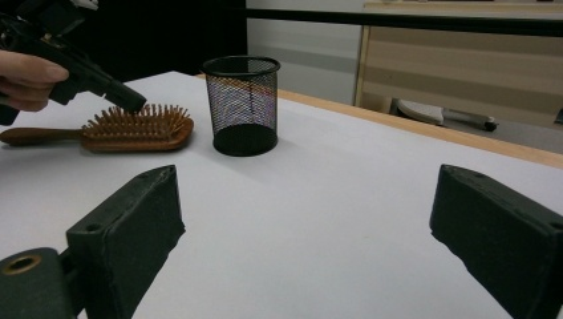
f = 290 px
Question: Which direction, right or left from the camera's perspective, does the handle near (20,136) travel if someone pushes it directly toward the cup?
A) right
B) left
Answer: A)

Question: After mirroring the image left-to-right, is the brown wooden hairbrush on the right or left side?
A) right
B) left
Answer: A)

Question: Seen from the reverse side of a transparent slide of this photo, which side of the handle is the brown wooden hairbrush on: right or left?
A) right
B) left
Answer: B)

